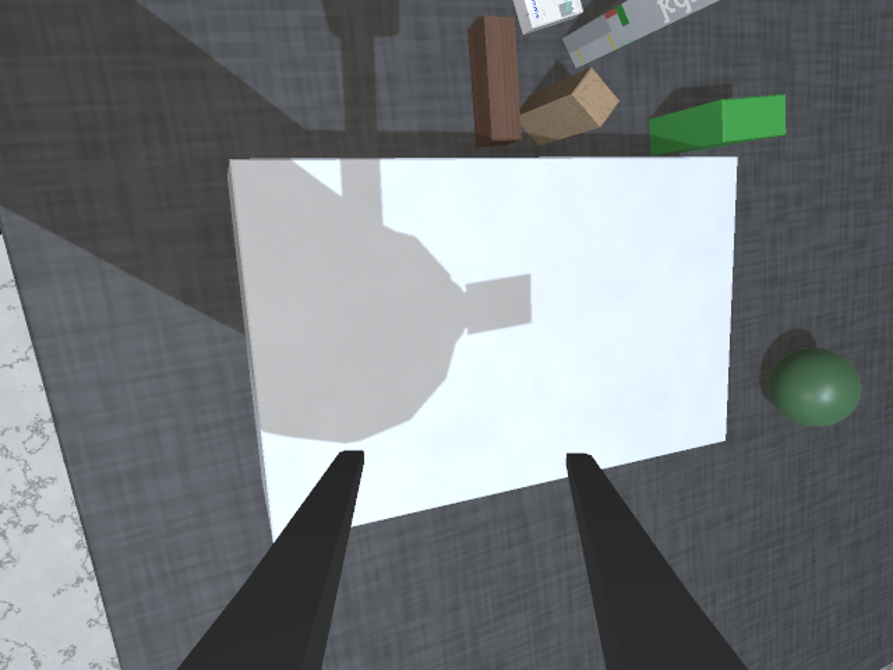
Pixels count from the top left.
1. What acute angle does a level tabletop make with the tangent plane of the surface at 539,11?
0°.
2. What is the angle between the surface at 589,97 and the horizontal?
1°.
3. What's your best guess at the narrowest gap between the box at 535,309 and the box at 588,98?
1.5 centimetres.
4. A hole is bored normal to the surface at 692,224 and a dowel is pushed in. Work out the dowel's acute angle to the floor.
90°.
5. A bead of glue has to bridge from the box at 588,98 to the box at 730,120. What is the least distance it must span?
6.8 centimetres.
